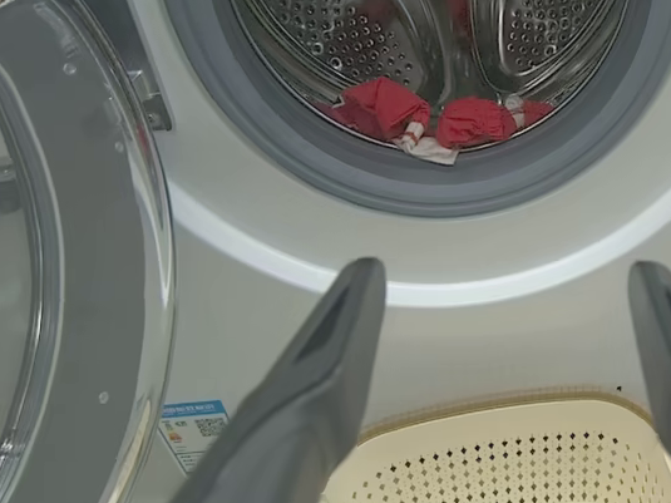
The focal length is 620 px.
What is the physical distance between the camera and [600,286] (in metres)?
0.431

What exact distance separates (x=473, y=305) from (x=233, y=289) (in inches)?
6.57

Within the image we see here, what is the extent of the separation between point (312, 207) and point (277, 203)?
0.074ft

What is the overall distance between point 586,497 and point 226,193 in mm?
382

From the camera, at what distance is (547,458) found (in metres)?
0.496

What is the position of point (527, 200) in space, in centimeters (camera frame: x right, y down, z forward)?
(13.0, -3.4, 41.0)

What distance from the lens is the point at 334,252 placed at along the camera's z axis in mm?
455

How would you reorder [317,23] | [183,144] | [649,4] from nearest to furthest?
[649,4] → [183,144] → [317,23]

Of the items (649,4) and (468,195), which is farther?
(468,195)

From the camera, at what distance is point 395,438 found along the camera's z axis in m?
0.483

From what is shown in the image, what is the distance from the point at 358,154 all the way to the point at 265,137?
0.064 metres

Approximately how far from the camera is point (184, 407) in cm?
55.7

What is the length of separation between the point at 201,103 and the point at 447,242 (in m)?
0.184

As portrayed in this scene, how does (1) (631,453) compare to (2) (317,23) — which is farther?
(2) (317,23)

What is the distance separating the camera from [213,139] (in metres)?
0.406

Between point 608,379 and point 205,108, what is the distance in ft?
1.241

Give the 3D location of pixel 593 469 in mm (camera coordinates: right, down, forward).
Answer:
(208, 183, 492)

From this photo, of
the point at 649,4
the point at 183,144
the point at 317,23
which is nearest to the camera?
the point at 649,4

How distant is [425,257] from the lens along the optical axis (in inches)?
17.71

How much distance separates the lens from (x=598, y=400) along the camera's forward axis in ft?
1.473

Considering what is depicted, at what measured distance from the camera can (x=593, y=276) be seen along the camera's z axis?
424mm

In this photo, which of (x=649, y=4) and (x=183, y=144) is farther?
(x=183, y=144)

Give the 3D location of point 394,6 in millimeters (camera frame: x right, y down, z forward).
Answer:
(58, -264, 649)
